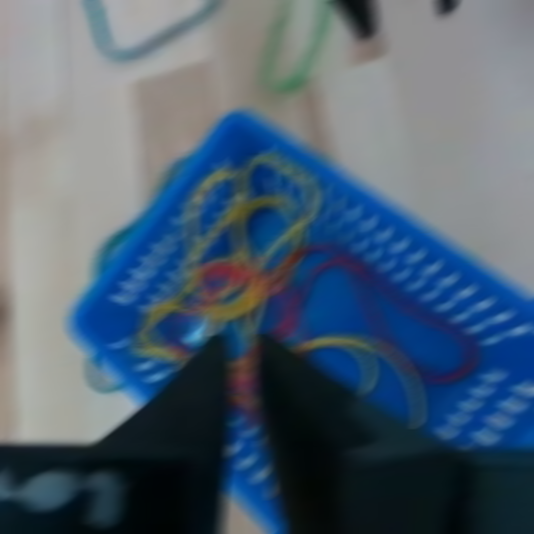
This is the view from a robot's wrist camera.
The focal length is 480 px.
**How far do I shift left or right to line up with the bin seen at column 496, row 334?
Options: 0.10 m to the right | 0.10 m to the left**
0.10 m to the right

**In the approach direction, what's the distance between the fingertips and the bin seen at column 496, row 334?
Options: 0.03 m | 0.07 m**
0.07 m

